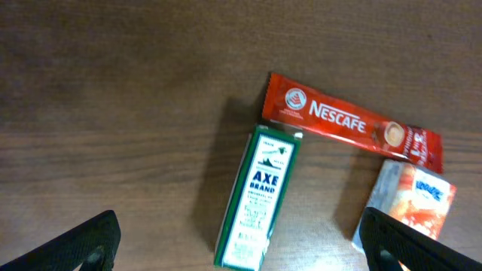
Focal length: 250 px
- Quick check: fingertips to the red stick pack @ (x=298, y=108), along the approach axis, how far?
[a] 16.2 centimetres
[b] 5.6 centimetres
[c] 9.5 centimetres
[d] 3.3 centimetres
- [c]
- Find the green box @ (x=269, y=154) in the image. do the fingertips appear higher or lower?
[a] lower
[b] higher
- [a]
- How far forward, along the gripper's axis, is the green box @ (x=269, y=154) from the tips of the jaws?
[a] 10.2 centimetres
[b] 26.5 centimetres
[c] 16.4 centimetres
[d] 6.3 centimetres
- [d]
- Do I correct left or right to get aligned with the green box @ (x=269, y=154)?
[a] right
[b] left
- [a]
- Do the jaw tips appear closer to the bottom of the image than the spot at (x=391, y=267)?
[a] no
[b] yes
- [a]
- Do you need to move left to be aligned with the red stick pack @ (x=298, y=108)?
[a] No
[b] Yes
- [a]
